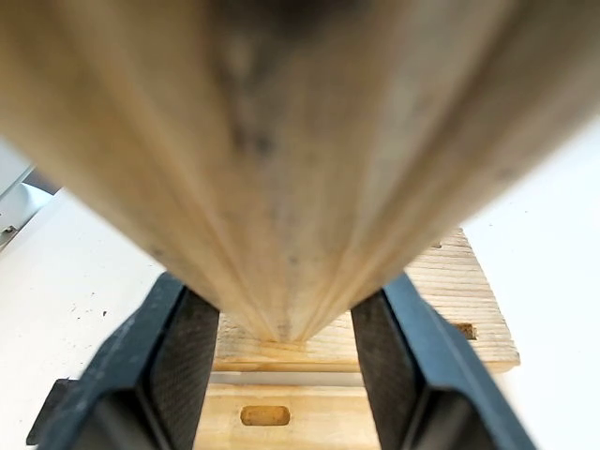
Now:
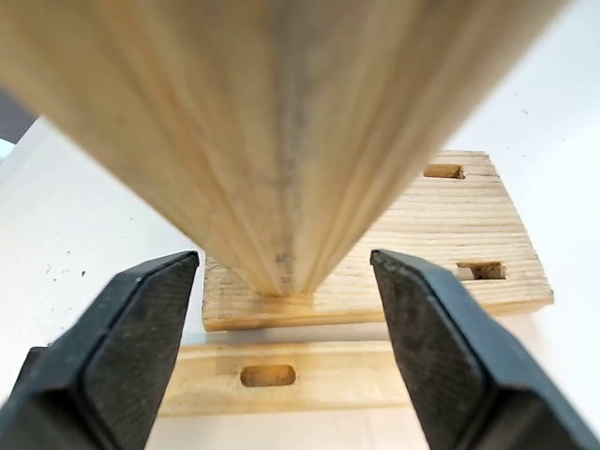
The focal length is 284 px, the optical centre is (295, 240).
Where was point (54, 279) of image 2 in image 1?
[78, 318]
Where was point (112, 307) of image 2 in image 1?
on the gripper
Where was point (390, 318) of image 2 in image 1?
on the gripper
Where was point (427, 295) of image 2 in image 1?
on the gripper
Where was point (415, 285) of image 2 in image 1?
on the gripper
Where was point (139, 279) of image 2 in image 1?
on the gripper
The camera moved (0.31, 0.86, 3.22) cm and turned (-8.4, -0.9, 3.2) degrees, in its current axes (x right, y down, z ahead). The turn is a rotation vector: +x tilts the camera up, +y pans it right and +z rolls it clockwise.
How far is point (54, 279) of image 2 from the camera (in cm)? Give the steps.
Match in image 1: (78, 318)
Lens distortion: small
Corrected for the turn = (78, 318) rotated by (8.4, 0.9, -3.2) degrees = (95, 285)
Shift in x = 95 - 54 = 41 px
Pixels from centre = 95 - 295 = -200 px
Depth = (focal length × move right - pixels from centre × move ahead) / shift = (284 × 0.31 - (-200) × 3.22) / 41 = (88.04 - (-644)) / 41 = 732.04 / 41 = 17.9 cm
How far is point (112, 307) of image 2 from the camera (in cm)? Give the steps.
Match in image 1: it moves with the camera, so can't triangulate
Estimated depth ≈ 6.2 cm
